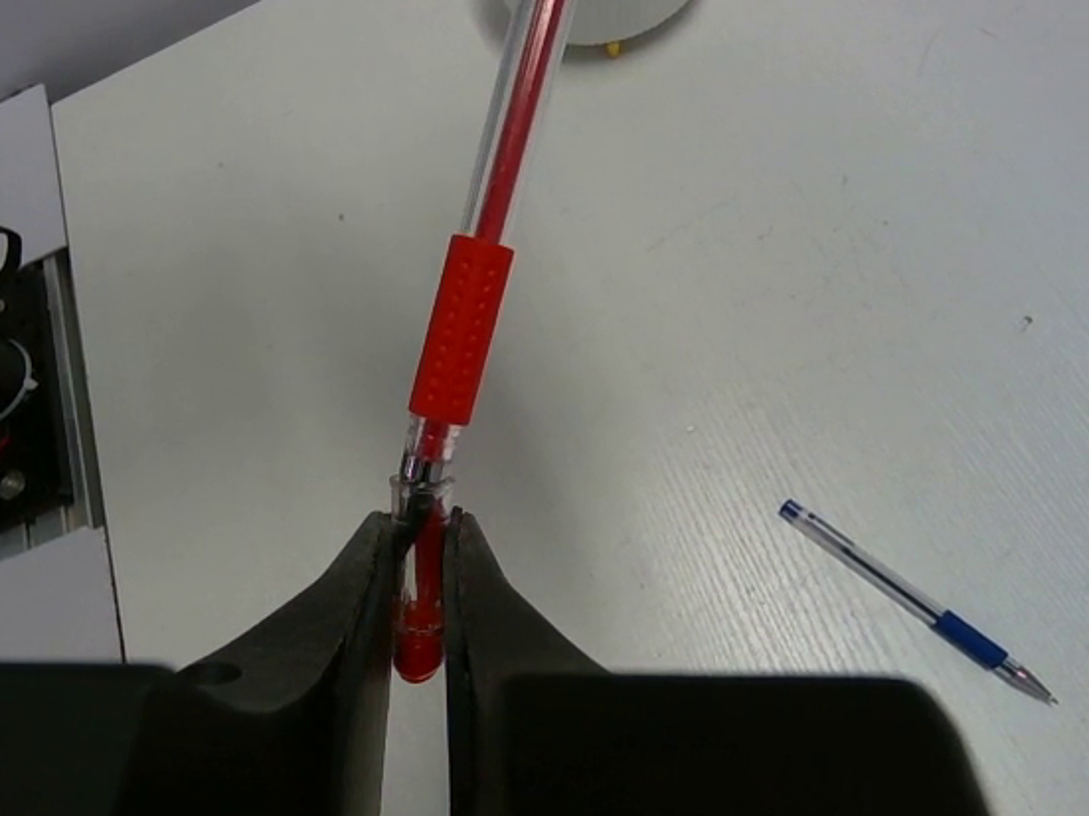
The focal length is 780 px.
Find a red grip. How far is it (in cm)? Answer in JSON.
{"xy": [477, 267], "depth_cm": 11.8}
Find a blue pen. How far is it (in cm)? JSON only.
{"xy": [951, 627], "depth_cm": 34.9}
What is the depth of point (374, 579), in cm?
10.7
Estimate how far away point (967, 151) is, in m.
0.435
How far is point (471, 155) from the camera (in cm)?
52.3
